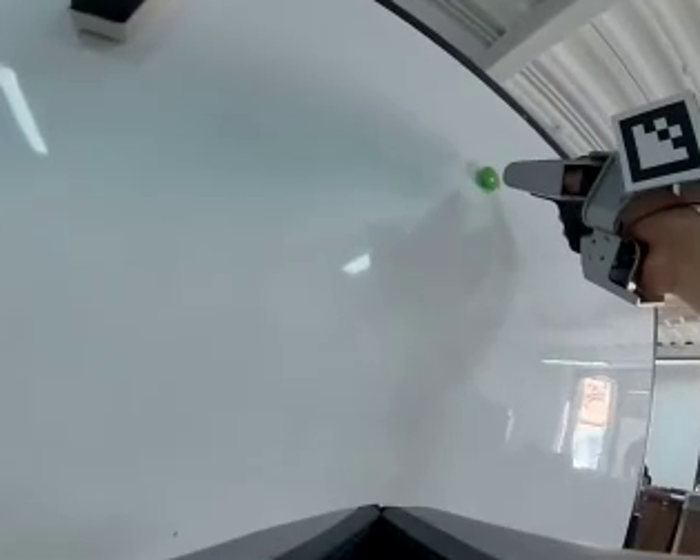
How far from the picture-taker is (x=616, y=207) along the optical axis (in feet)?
0.676

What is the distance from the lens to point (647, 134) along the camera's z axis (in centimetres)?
17.9

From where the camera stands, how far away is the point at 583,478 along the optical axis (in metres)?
0.374

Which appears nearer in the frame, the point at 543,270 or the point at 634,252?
the point at 634,252

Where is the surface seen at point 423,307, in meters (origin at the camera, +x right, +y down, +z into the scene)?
(0.064, 0.024, 0.290)

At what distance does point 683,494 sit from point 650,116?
2.219 metres

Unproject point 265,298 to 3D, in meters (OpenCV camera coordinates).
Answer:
(-0.059, 0.012, 0.232)

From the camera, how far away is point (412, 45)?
358 mm

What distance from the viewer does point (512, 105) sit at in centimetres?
43.2

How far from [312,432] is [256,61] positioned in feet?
0.990

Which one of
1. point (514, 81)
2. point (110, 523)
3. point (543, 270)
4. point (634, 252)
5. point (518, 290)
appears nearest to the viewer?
point (110, 523)

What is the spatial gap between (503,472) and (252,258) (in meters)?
0.328

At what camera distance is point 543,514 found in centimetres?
32.2

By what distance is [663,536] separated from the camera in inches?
40.76

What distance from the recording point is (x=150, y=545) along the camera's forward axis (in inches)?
6.37

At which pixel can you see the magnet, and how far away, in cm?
(487, 181), 36.1 cm

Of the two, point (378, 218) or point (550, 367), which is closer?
point (378, 218)

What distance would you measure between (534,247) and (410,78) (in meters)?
0.246
